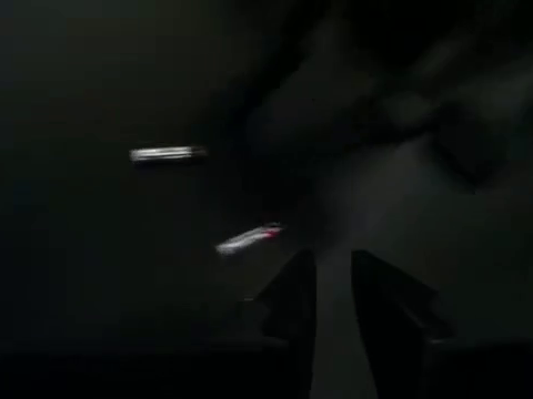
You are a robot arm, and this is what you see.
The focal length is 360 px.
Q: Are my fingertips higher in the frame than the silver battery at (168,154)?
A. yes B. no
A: B
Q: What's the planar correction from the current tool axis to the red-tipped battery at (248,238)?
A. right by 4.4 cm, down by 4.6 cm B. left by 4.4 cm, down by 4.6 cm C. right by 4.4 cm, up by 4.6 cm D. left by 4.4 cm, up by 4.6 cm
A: B
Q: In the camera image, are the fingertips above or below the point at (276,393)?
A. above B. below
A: A
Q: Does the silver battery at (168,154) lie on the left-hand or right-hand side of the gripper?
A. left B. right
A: A
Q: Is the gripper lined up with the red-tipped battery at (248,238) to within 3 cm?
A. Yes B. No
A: B
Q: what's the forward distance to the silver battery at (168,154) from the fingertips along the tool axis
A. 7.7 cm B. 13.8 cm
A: B
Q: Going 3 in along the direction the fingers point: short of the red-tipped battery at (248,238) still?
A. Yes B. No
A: A
